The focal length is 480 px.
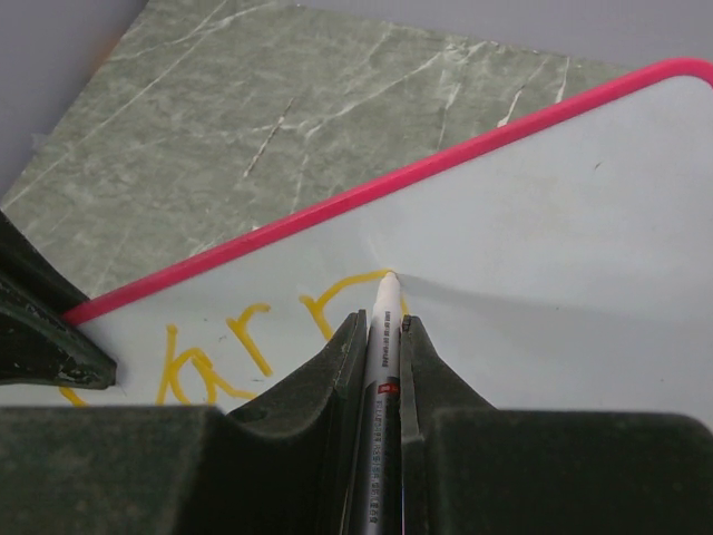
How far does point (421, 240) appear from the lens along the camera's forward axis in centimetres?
18.3

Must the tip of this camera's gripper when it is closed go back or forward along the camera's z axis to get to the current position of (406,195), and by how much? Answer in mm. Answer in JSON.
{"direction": "forward", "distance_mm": 27}

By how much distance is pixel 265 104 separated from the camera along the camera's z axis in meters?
0.530

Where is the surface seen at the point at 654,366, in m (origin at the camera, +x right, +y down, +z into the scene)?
(0.134, 0.044, 0.205)

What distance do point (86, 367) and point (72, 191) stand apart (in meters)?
0.439

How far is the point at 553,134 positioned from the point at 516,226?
3.6 centimetres

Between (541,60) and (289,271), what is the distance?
390 mm

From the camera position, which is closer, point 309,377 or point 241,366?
point 309,377

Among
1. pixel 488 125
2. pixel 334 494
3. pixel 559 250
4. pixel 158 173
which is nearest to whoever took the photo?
pixel 334 494

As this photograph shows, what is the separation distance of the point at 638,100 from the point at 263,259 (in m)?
0.147

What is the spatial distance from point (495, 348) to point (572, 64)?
1.186ft

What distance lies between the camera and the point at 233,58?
0.569 metres

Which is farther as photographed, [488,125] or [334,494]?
[488,125]

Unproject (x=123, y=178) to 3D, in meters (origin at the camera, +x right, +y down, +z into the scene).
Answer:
(-0.251, -0.096, 0.548)

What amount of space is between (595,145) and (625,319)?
7.7 centimetres

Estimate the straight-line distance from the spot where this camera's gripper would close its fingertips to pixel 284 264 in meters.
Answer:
0.056

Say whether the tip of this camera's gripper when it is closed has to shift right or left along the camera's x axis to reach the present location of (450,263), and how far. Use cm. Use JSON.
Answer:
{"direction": "right", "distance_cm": 2.8}

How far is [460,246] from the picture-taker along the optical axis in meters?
0.183

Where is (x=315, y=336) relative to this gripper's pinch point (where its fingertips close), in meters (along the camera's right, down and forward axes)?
(-0.025, 0.010, 0.051)

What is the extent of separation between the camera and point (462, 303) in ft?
0.633

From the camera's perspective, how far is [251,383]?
21.1 cm

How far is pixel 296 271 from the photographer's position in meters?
0.188

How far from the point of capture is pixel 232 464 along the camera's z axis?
0.142ft

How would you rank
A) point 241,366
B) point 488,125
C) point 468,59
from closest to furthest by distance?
1. point 241,366
2. point 488,125
3. point 468,59

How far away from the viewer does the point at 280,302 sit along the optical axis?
0.194m

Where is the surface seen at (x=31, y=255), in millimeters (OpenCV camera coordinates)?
(-117, -4, 186)

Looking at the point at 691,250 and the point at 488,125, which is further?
the point at 488,125
